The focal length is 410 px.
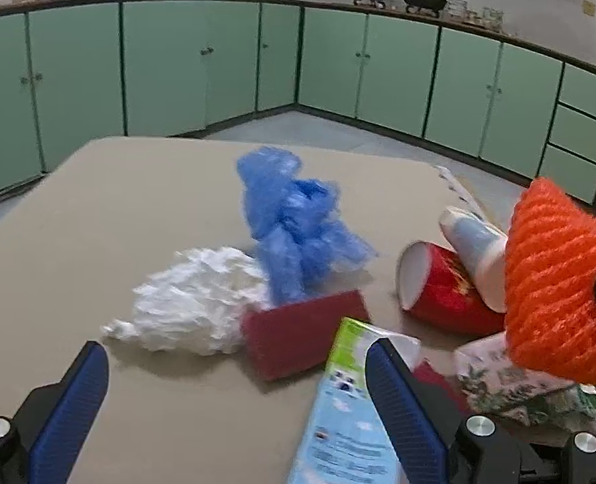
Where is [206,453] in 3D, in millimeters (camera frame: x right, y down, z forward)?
(-43, 108, 183)

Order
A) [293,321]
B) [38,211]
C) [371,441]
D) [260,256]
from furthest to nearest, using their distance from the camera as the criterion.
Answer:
[38,211], [260,256], [293,321], [371,441]

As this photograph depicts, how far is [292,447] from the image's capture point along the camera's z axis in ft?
0.635

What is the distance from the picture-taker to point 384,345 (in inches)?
4.40

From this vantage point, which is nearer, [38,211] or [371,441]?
[371,441]

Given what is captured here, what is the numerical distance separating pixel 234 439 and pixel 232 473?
0.83 inches

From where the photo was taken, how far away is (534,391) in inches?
7.50

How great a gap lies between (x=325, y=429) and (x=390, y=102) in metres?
2.372

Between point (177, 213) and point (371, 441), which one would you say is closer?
point (371, 441)

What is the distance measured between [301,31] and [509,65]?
132.7 centimetres

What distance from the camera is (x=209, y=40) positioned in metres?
1.841

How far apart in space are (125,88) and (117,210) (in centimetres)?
147.2

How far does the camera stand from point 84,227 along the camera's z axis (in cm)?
34.4

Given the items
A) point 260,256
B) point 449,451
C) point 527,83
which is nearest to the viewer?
point 449,451

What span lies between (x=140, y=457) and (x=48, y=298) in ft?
0.498

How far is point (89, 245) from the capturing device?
1.047ft

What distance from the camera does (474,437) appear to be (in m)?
0.073

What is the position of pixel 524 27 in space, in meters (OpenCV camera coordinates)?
(1.489, -1.314, 2.015)

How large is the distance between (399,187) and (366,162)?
0.079 meters

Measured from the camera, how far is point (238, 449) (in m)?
0.189

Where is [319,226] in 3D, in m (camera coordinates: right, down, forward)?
(0.016, -0.011, 0.297)

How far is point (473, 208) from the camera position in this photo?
1.485ft

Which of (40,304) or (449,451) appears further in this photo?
(40,304)
